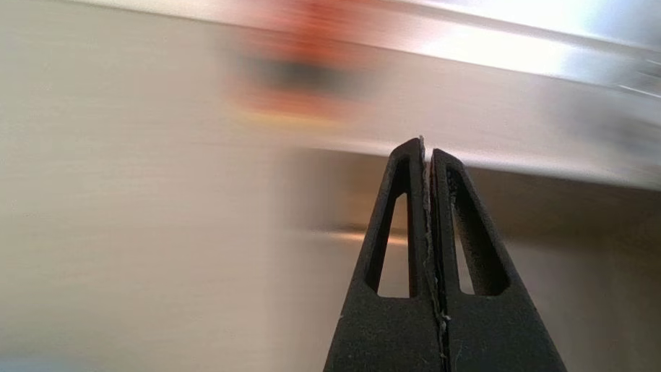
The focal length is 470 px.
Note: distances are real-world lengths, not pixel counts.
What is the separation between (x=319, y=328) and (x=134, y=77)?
20.6 centimetres

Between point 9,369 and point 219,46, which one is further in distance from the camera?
point 219,46

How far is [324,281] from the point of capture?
31.4 centimetres

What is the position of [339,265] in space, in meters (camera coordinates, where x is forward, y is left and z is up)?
(0.321, -0.007, -0.054)

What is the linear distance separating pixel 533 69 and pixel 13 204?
409 millimetres

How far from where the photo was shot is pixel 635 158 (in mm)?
433

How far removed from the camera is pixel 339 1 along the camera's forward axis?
336mm

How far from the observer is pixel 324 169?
0.343 metres

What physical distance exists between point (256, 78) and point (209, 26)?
5.2cm

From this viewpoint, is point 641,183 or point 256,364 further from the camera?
point 641,183

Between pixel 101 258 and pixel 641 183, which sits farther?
pixel 641 183

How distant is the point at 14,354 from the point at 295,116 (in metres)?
0.214

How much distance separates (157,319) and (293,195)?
11.3 cm

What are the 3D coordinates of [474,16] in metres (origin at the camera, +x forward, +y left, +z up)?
(0.352, -0.112, 0.132)

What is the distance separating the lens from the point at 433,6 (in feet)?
1.119

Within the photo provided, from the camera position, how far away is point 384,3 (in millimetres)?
339

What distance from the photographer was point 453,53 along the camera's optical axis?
39.2 cm

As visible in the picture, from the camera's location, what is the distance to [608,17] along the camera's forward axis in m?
0.354

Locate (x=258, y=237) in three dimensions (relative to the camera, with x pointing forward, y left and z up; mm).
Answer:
(311, 46, -33)

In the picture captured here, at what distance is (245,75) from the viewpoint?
1.142ft

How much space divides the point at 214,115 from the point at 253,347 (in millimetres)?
156
